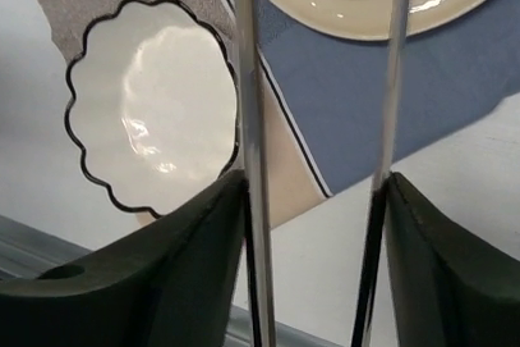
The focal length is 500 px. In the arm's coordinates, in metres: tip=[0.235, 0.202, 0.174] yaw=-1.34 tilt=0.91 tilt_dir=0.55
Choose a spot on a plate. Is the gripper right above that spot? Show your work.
Plate: at (150, 119)
Going straight down, the gripper lands at: (426, 146)
Error right in the picture: about -0.198 m
Error up in the picture: about 0.013 m
Picture right, in the arm's axes = (cos(yaw), sin(yaw)) = (cos(-1.34), sin(-1.34)) = (0.229, -0.973)
Picture up, in the arm's axes = (-sin(yaw), cos(yaw)) = (0.973, 0.229)
Move = error right * picture right + error up * picture up = -0.198 * (0.229, -0.973) + 0.013 * (0.973, 0.229) = (-0.033, 0.196) m
Goal = tip + move = (0.235, 0.202) + (-0.033, 0.196) = (0.202, 0.398) m
Distance to move = sqrt((-0.033)^2 + 0.196^2) = 0.199 m
Lined up (within 0.02 m)? 0.199 >= 0.02, so no
